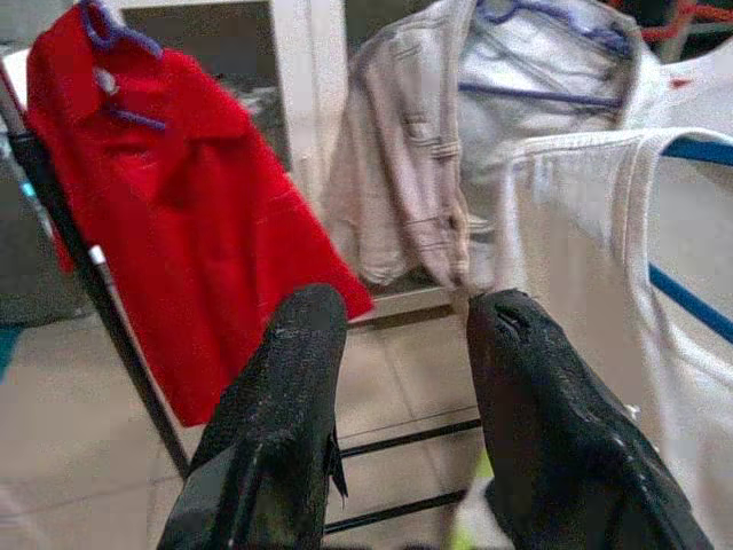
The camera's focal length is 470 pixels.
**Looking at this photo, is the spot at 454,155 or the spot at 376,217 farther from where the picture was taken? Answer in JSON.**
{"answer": "spot at 376,217"}

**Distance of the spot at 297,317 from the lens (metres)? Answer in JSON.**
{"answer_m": 0.082}

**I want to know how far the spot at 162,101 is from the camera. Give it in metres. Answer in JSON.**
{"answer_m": 0.387}

